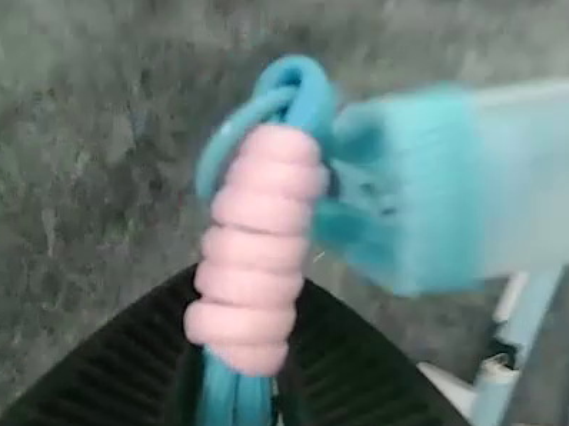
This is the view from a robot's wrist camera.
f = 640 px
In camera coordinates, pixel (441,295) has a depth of 21 centimetres.
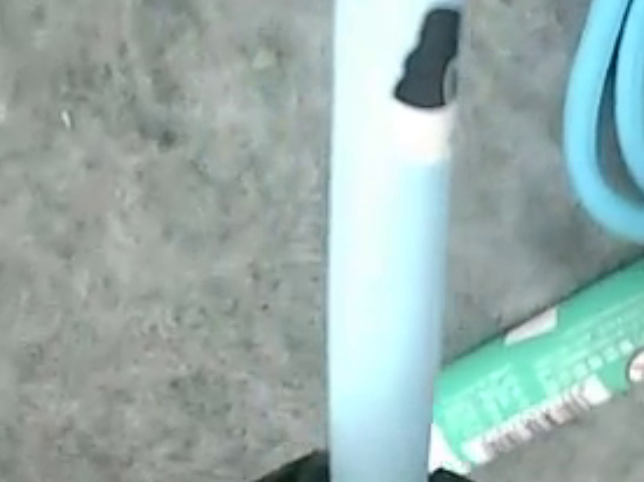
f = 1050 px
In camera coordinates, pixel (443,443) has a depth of 19 centimetres.
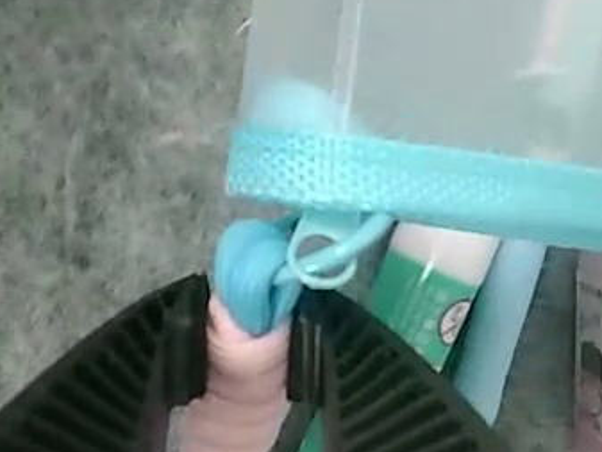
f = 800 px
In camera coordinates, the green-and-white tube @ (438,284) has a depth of 16 centimetres.
